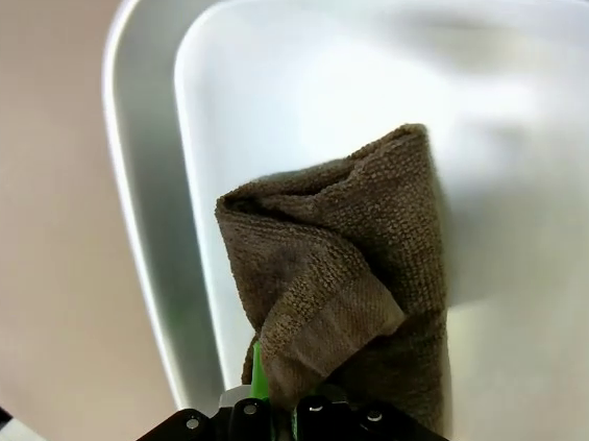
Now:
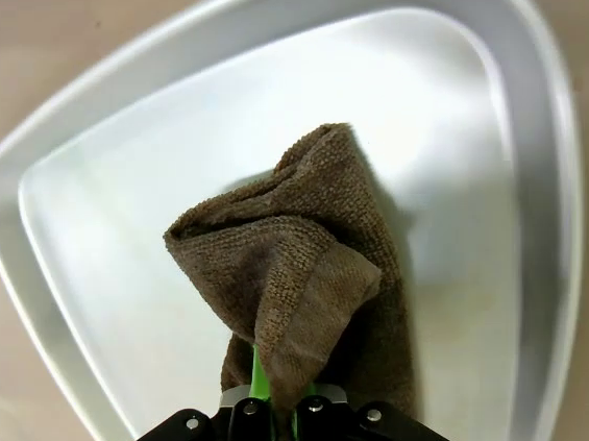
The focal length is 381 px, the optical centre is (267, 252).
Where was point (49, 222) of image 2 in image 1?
[256, 81]
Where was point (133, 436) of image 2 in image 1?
hidden
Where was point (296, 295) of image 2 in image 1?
moved
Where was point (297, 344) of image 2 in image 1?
moved
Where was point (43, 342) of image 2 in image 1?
[152, 275]
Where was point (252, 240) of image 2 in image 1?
moved
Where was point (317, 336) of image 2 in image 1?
moved
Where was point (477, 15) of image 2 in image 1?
out of view
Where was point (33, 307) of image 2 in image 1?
[154, 214]
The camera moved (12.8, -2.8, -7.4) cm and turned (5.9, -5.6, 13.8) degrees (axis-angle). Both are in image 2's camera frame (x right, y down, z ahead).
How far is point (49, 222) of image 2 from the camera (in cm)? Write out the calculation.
In image 1: (256, 81)
Lens distortion: too large to triangulate
Estimated depth ~ 20.5 cm
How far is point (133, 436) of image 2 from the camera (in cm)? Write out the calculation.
In image 1: hidden, so can't triangulate
Estimated depth ~ 26.9 cm
